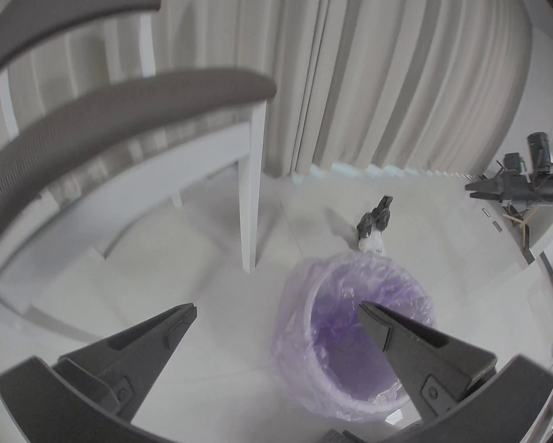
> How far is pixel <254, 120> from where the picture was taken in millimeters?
188
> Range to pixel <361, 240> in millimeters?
560
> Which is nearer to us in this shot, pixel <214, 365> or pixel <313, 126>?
pixel <214, 365>
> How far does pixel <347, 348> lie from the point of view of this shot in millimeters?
305
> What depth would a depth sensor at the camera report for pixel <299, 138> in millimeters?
672
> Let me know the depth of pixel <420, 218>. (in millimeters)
753
